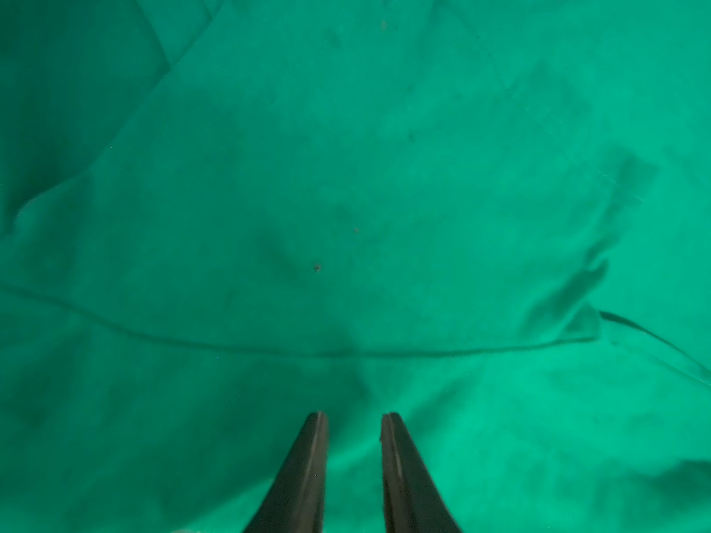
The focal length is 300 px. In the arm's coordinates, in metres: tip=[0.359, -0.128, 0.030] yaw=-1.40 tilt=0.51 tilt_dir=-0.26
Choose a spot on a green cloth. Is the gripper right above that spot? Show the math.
Green cloth: pixel (308, 206)
Spot straight below the gripper: (348, 405)
Offset right in the image ≈ -0.015 m
Offset up in the image ≈ 0.068 m
Image right, in the arm's axes = (cos(yaw), sin(yaw)) = (cos(-1.40), sin(-1.40)) = (0.170, -0.985)
Image up, in the arm's axes = (-sin(yaw), cos(yaw)) = (0.985, 0.170)
Move = offset right * image right + offset up * image up = -0.015 * (0.170, -0.985) + 0.068 * (0.985, 0.170) = (0.064, 0.026) m
Goal = tip + move = (0.359, -0.128) + (0.064, 0.026) = (0.423, -0.102) m
Distance to move = sqrt(0.064^2 + 0.026^2) = 0.069 m
Lined up (within 0.02 m)? 0.069 >= 0.02, so no
